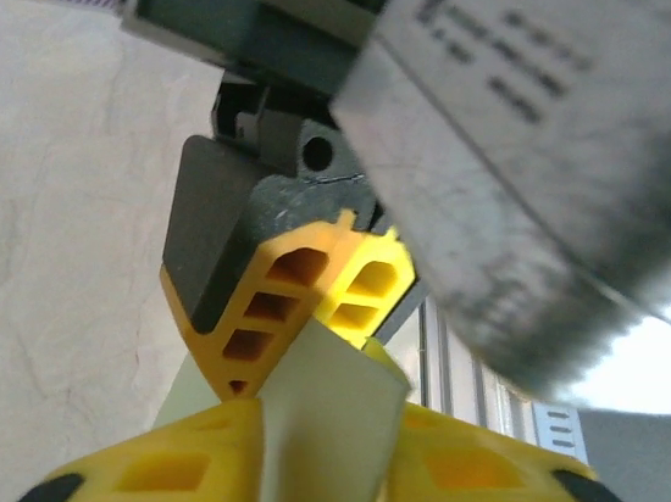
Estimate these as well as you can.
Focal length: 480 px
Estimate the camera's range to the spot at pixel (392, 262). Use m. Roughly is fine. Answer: 0.10 m
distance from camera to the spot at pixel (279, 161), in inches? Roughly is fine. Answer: 3 in
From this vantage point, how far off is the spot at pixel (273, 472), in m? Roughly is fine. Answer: 0.09 m
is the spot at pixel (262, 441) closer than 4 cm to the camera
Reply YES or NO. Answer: NO
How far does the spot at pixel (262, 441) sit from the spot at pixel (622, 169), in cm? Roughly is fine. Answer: 8 cm
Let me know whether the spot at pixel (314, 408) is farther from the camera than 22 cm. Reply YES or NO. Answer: NO
